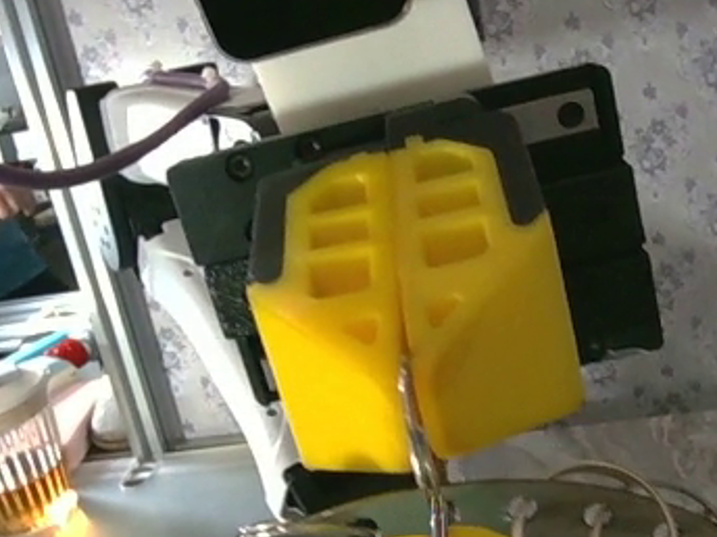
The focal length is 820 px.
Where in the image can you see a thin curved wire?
[424, 446]

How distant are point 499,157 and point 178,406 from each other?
709 millimetres

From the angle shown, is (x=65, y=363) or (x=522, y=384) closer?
(x=522, y=384)

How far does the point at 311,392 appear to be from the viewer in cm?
12.4

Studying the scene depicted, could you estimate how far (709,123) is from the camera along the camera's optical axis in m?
0.66

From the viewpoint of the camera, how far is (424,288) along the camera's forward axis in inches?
4.74

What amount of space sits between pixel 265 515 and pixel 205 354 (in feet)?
0.72

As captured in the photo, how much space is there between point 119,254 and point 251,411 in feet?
0.47

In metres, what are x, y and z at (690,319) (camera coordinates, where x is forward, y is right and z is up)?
(0.716, 0.302, -0.046)

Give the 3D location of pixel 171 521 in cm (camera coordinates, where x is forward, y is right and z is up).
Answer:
(68.7, -15.3, -21.0)

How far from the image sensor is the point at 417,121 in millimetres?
167

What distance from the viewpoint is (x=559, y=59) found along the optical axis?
0.66 m

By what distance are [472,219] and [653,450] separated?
1.888 ft

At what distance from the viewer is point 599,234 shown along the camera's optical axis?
181 mm

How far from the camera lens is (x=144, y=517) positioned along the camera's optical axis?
0.70 meters

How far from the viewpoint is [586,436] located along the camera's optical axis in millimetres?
682

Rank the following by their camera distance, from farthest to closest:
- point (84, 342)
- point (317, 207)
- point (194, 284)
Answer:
point (84, 342), point (194, 284), point (317, 207)

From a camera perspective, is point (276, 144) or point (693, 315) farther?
point (693, 315)
